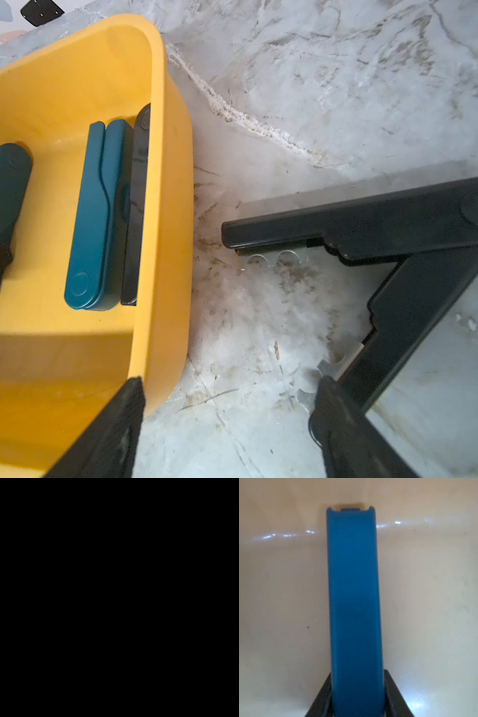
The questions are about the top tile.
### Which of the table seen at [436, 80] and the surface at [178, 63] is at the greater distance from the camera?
the surface at [178, 63]

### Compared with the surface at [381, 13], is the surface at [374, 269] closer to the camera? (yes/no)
yes

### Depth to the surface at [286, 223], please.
approximately 0.153 m

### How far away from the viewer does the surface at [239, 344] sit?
approximately 0.172 m

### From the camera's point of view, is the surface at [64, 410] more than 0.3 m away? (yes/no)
no

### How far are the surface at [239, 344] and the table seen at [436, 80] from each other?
approximately 0.197 m

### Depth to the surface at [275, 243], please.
approximately 0.158 m

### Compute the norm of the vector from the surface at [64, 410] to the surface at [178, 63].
approximately 0.269 m

